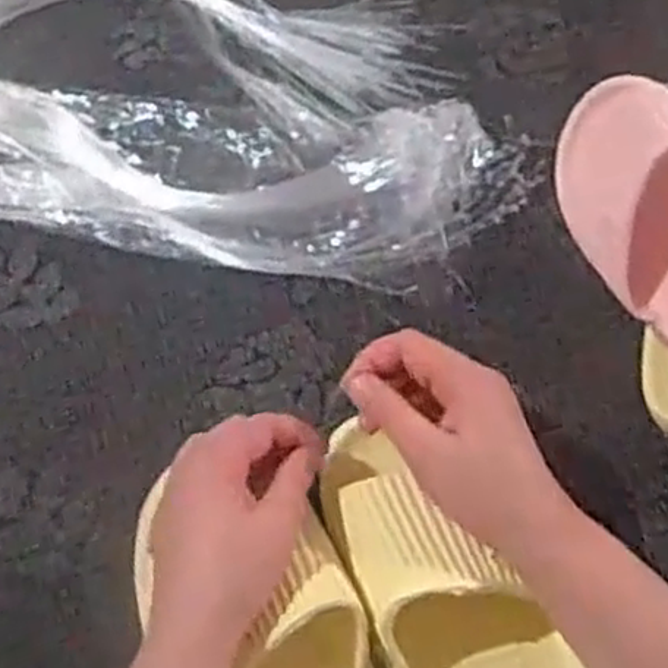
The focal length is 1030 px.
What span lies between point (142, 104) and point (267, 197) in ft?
0.440

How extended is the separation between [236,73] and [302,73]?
1.98 inches

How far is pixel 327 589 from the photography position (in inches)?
20.16

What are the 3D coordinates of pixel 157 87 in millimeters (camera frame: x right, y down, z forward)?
(-134, -187, 761)

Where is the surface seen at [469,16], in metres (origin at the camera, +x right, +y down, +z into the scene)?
(0.105, -0.246, 0.784)

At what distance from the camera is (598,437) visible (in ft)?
2.040

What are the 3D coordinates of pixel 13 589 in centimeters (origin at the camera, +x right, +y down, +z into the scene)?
(-18.0, 14.3, 58.4)

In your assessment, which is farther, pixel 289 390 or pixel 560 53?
pixel 560 53

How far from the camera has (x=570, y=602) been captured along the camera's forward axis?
51.1 cm

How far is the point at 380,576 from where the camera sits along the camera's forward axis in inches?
20.63

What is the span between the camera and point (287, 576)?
513 mm

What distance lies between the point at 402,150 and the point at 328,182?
0.179 ft

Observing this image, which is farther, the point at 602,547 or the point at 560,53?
the point at 560,53

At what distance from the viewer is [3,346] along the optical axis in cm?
66.5

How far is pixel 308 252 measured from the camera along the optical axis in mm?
678

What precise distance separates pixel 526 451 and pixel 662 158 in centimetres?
17.5

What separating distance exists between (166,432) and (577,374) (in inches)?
10.00

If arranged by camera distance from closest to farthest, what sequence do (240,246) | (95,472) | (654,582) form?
(654,582), (95,472), (240,246)

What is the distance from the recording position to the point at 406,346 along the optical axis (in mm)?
538

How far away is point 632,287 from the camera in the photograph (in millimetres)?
590

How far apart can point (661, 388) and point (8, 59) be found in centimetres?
53.0

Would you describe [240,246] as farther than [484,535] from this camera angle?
Yes

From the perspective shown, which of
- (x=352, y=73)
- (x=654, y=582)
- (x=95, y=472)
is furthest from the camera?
(x=352, y=73)
